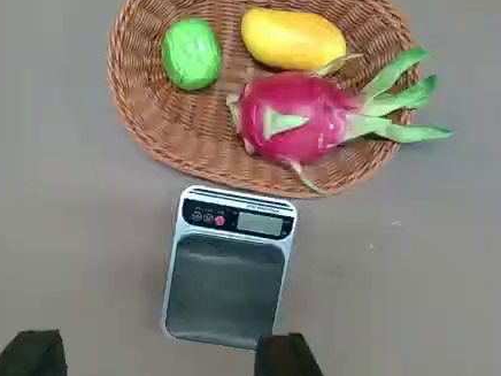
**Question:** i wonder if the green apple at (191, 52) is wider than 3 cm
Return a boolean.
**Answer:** true

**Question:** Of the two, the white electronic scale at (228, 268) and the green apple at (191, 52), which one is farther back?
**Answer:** The white electronic scale is deeper.

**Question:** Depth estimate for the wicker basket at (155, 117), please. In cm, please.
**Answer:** The camera is 54.2 cm from the wicker basket at (155, 117).

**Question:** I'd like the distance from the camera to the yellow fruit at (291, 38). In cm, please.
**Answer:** Its depth is about 47.8 cm.

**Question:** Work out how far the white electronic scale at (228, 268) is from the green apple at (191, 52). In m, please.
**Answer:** Roughly 0.265 m in a straight line.

